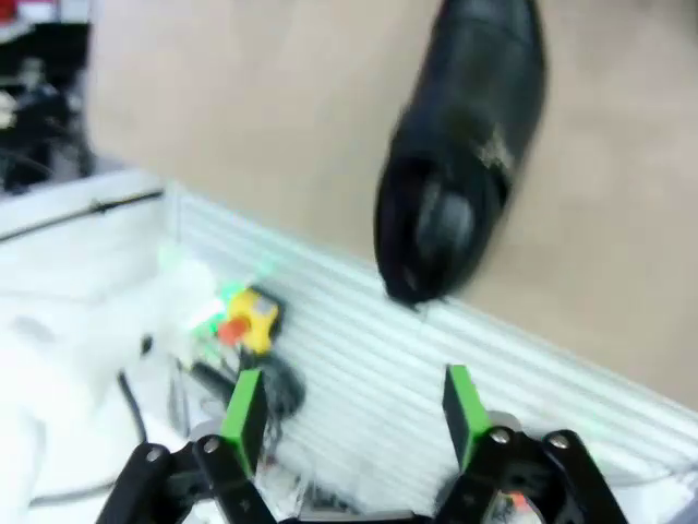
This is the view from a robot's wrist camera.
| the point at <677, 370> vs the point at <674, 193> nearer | The point at <674, 193> |
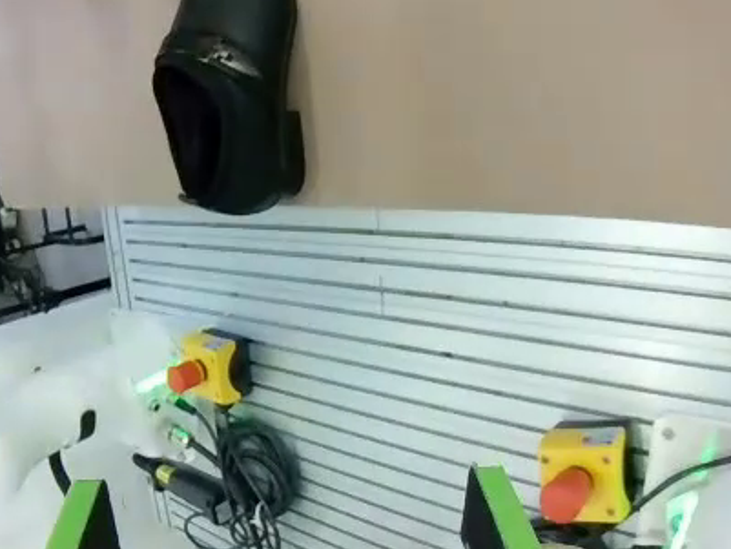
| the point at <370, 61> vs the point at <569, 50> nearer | The point at <569, 50> |
